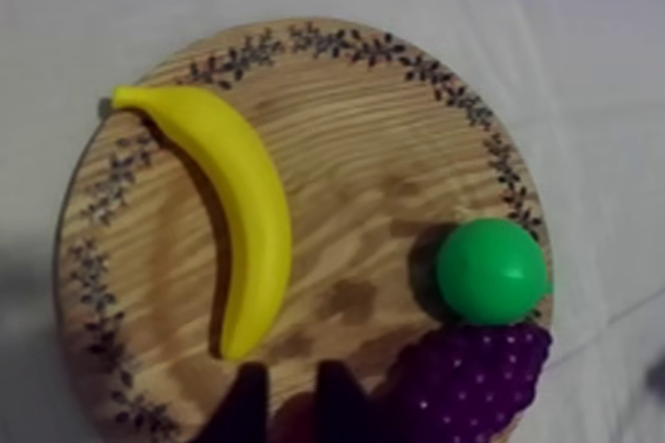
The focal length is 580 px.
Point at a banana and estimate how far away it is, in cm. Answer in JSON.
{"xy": [205, 127], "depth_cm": 28.3}
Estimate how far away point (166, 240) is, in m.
0.310
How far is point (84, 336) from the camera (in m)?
0.287
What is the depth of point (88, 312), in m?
0.288
